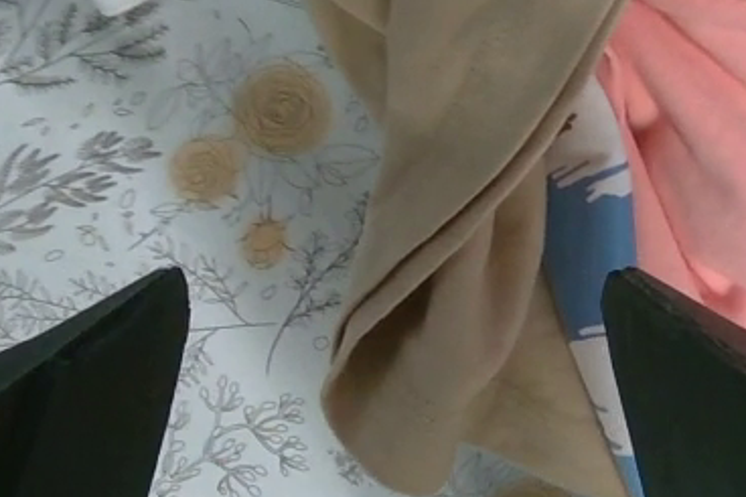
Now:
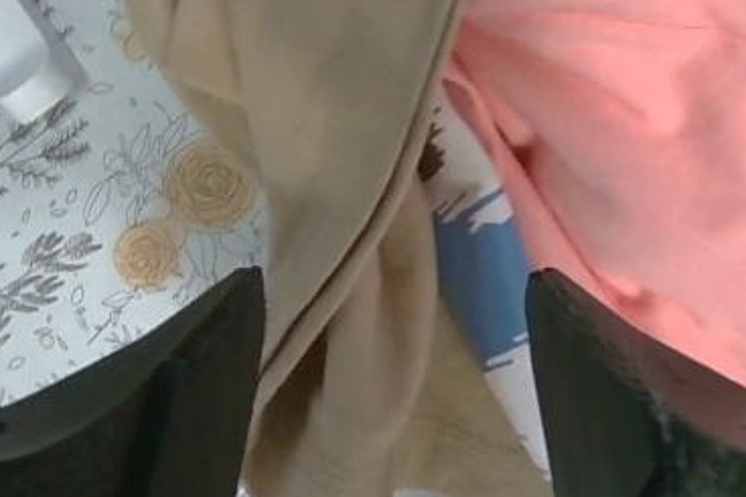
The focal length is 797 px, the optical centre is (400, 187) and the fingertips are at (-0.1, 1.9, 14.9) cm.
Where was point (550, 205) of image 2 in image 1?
[658, 189]
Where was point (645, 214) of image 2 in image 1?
out of view
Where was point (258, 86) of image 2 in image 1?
[407, 16]
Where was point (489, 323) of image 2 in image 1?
[586, 294]
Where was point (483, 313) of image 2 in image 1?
[582, 283]
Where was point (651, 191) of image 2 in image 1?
out of view
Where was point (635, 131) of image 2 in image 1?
out of view
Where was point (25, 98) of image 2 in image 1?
out of view
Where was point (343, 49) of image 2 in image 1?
out of view
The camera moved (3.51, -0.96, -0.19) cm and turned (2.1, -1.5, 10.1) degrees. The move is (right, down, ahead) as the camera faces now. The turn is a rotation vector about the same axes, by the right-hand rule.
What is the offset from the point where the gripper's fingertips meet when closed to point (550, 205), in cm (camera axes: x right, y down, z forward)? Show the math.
In image 1: (658, 189)
Lens distortion: small
Without the rotation = (658, 189) rotated by (-2.1, 1.5, -10.1) degrees = (680, 171)
Disparity in x = 680 - 550 = 130 px
Pixels from centre = 680 - 400 = 280 px
Depth = (focal length × move right - pixels from centre × move ahead) / disparity = (797 × 3.51 - 280 × (-0.19)) / 130 = (2797.47 - (-53.2)) / 130 = 2850.67 / 130 = 21.9 cm
Right of the camera = (x - centre x) × depth / focal length = (550 - 400) × 21.9 / 797 = 4.1 cm
Down from the camera = (y - centre y) × depth / focal length = (205 - 187) × 21.9 / 797 = 0.5 cm
Offset = (right, down, depth) - fingertips = (4.1, 0.5, 21.9) - (-0.1, 1.9, 14.9) = (4.2, -1.4, 7.0) cm
Would the fingertips close on that exact spot? no
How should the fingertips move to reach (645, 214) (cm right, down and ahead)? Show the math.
In image 1: out of view, so can't triangulate
Depth by eye ≈ 19.7 cm
Right of the camera = (x - centre x) × depth / focal length = (645 - 400) × 19.7 / 797 = 6.1 cm
Down from the camera = (y - centre y) × depth / focal length = (214 - 187) × 19.7 / 797 = 0.7 cm
Offset = (right, down, depth) - fingertips = (6.1, 0.7, 19.7) - (-0.1, 1.9, 14.9) = (6.2, -1.2, 4.8) cm
Would the fingertips close on that exact spot? no
